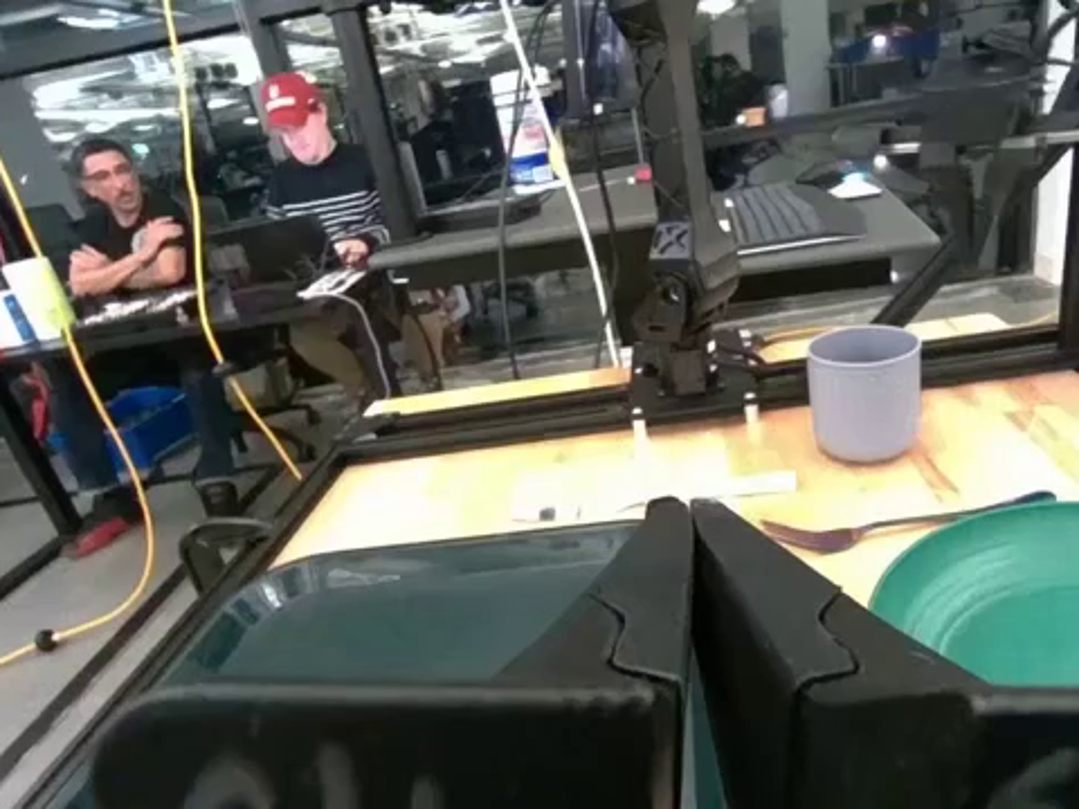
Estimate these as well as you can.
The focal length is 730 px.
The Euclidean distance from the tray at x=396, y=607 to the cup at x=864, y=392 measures 38.2 centimetres.
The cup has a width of 8.3 centimetres.
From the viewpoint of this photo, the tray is 51.3 centimetres away.
